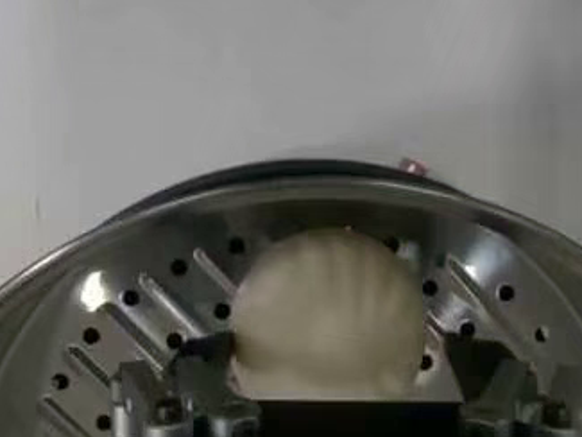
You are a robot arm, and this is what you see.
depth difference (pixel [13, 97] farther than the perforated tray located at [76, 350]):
5.0 inches.
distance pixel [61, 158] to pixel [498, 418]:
12.2 inches.
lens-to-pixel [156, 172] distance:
14.9 inches.
